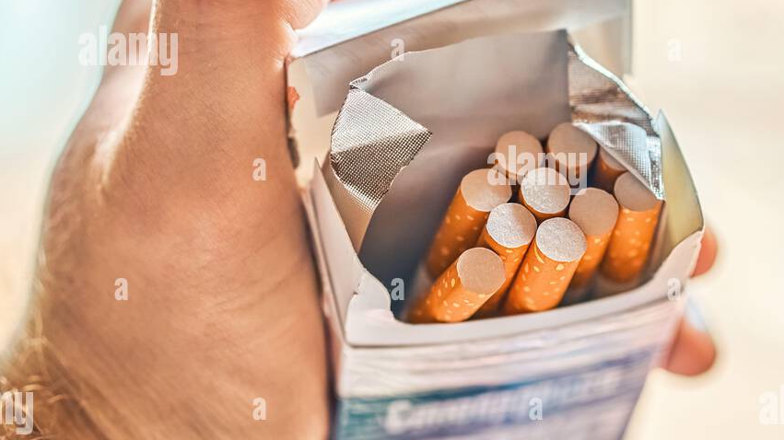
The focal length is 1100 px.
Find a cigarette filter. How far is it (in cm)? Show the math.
Position in the image: (508, 244)
Edge pixels: (492, 312), (516, 203)
Apparent size = √((516 - 492)² + (312 - 203)²) = 112 px
True size ≈ 1.7 cm
Depth = focal length × true size / apparent size = 1100 × 1.7 / 112 = 16.7 cm
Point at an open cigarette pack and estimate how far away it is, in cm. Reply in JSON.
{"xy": [437, 238], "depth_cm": 17.8}
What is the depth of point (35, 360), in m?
0.208
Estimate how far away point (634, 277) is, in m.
0.184
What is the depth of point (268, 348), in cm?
20.5
